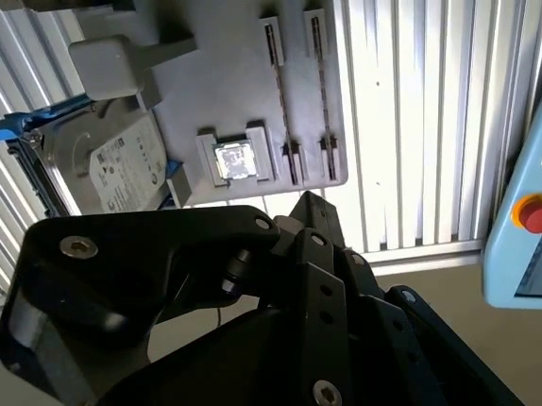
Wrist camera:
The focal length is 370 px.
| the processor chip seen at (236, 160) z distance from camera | 35.3 centimetres |
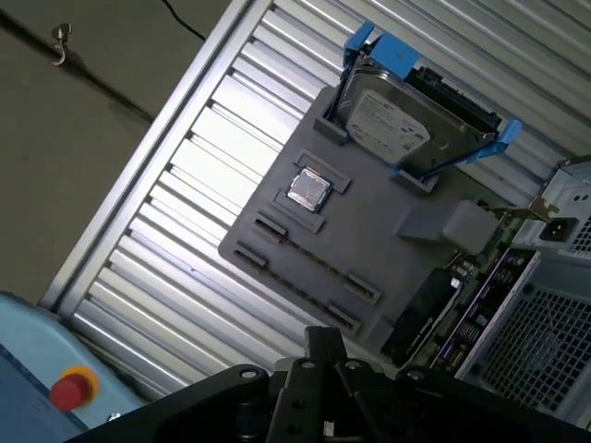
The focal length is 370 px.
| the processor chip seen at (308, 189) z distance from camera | 36.0 centimetres |
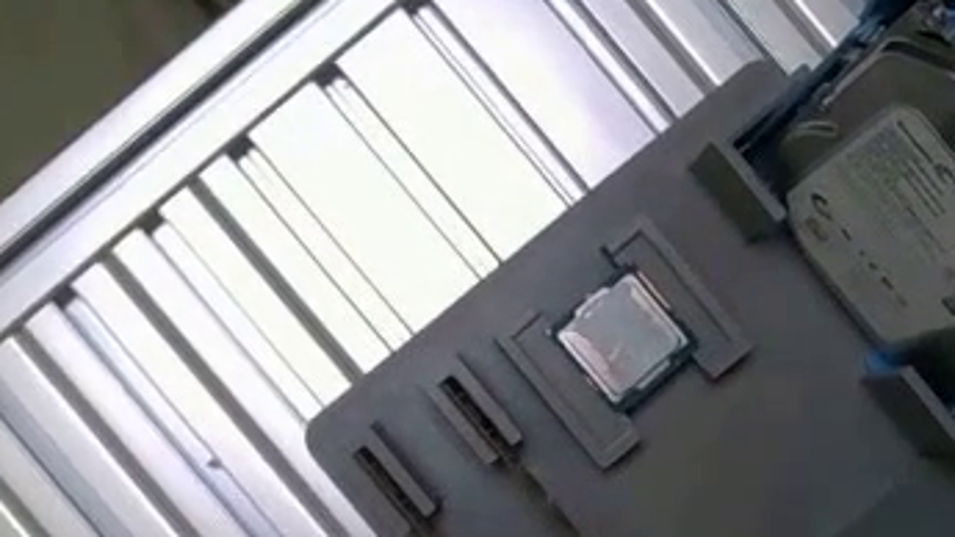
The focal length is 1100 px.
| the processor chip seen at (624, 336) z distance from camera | 36.0 centimetres |
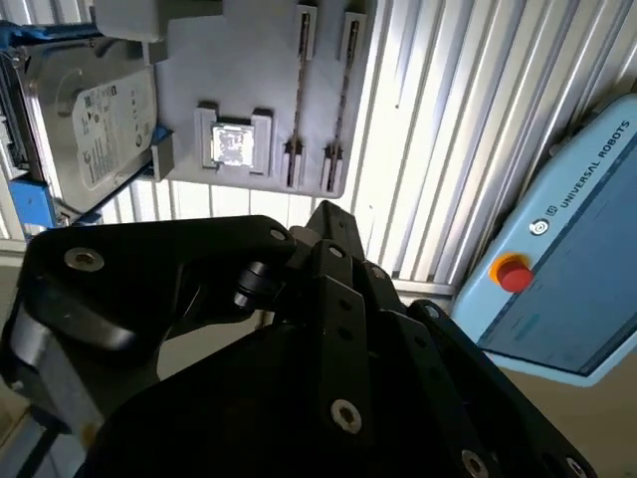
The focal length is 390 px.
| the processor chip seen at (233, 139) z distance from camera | 34.0 centimetres |
